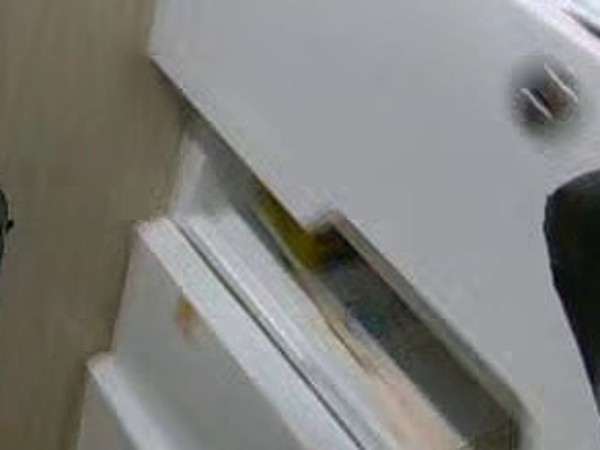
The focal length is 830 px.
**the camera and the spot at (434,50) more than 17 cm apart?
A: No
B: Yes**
B: Yes

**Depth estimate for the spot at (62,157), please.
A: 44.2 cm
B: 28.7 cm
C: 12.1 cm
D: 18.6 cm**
A: 44.2 cm

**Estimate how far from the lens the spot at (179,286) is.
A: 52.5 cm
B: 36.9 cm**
A: 52.5 cm

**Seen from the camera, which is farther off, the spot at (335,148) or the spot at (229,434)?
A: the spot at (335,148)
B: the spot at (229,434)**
B: the spot at (229,434)

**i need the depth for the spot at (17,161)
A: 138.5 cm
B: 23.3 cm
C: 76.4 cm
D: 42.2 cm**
D: 42.2 cm

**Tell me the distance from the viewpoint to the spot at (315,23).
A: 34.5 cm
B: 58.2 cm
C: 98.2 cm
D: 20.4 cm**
A: 34.5 cm

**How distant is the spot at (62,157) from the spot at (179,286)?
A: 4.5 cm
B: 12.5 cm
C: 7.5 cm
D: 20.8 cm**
B: 12.5 cm

